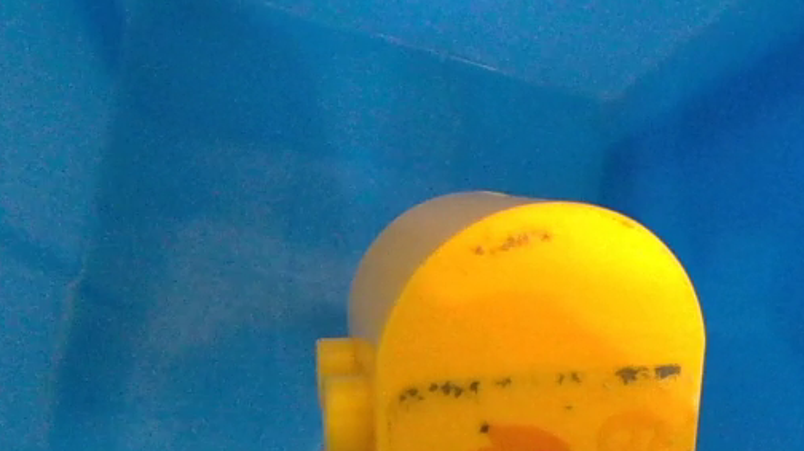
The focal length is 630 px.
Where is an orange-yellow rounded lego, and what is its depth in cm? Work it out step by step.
Position in the image: (509, 394)
Opposite edges: (327, 440), (694, 440)
Span in the image = 694 - 327 = 367 px
True span ~ 4.4 cm
Depth = focal length * true span / span in the image = 630 * 4.4 / 367 = 7.6 cm
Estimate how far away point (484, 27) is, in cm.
16.0
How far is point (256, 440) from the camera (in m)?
0.143
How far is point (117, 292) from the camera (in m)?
0.136
